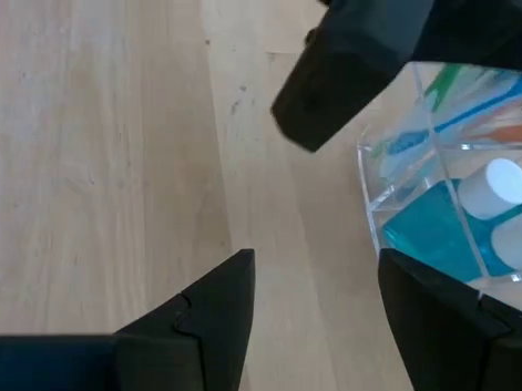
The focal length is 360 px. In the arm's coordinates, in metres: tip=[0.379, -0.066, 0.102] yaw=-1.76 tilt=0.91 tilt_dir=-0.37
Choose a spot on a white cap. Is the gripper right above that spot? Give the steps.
White cap: at (495, 188)
Spot straight below the gripper: (258, 326)
Error right in the picture ≈ 0.084 m
Error up in the picture ≈ 0.042 m
Picture right, in the arm's axes = (cos(yaw), sin(yaw)) = (cos(-1.76), sin(-1.76)) = (-0.188, -0.982)
Picture up, in the arm's axes = (-sin(yaw), cos(yaw)) = (0.982, -0.188)
Move = error right × picture right + error up × picture up = 0.084 × (-0.188, -0.982) + 0.042 × (0.982, -0.188) = (0.025, -0.090) m
Goal = tip + move = (0.379, -0.066) + (0.025, -0.090) = (0.404, -0.156) m
Distance to move = √(0.025² + (-0.090)²) = 0.093 m
Lined up (within 0.02 m)? 0.093 ≥ 0.02, so no
